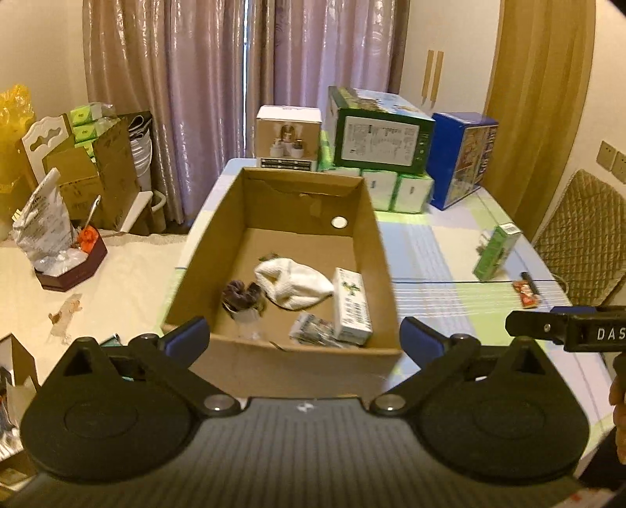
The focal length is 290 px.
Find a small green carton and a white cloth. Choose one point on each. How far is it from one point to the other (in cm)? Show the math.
Small green carton: at (505, 235), depth ≈ 41.7 cm
White cloth: at (294, 286), depth ≈ 40.4 cm
Offset across the image ≈ 36.5 cm
Depth offset = 41.7 − 40.4 = 1.3 cm
Distance = √(offset across the image² + depth offset²) = √(36.5² + 1.3²) = 36.5 cm
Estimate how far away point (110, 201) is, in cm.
96.2
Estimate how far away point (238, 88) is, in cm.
135.8
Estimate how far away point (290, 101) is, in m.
1.421
